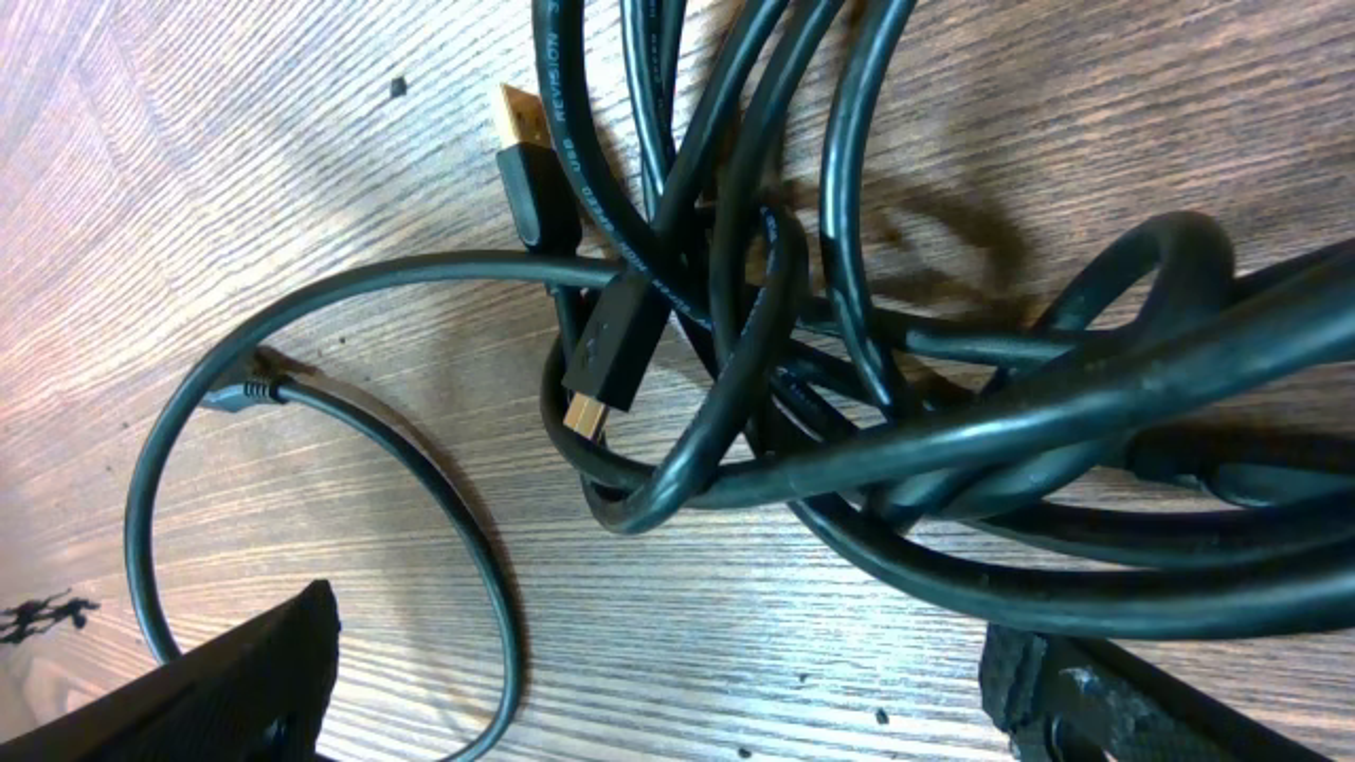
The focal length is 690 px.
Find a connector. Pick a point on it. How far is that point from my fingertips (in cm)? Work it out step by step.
Where the fingertips would meet: pixel (669, 631), depth ≈ 9.5 cm
Connector: pixel (538, 189), depth ≈ 13.3 cm
Forward = object depth - fingertip depth = 13.3 - 9.5 = 3.8 cm
Right of the fingertips ≈ -2.5 cm
Down from the fingertips ≈ -7.2 cm
Distance = sqrt(forward^2 + right^2 + down^2) = sqrt(3.8^2 + (-2.5)^2 + (-7.2)^2) = 8.5 cm
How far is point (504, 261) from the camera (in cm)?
14.3
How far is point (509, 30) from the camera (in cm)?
13.9
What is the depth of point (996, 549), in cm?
11.8
